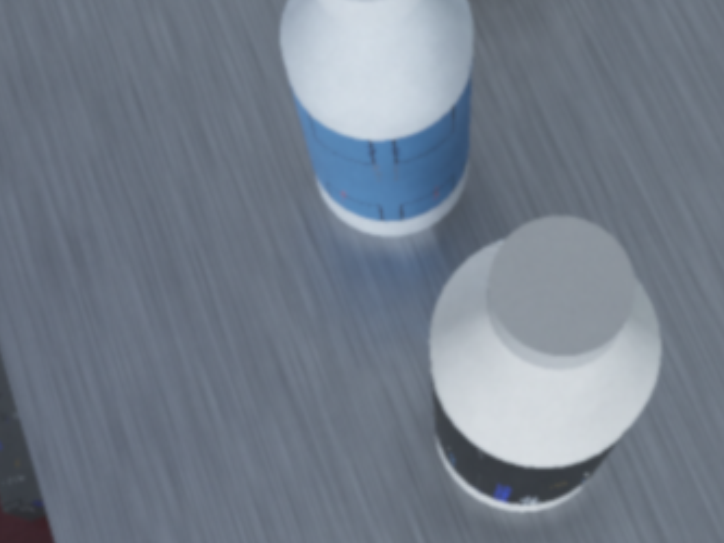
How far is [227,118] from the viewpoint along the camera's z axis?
0.461 m

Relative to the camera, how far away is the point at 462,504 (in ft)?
1.368

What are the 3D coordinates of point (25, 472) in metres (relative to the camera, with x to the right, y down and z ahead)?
(-0.243, 0.145, 0.948)

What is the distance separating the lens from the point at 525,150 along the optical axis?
450 millimetres

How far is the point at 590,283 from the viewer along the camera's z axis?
0.266 m

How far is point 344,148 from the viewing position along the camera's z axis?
373mm

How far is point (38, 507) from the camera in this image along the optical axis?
3.169 feet

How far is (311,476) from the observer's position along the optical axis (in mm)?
423

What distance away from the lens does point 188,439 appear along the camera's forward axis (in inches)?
16.87

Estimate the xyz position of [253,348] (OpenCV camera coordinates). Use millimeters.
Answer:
(-36, 26, 436)

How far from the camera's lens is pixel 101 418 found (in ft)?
1.419
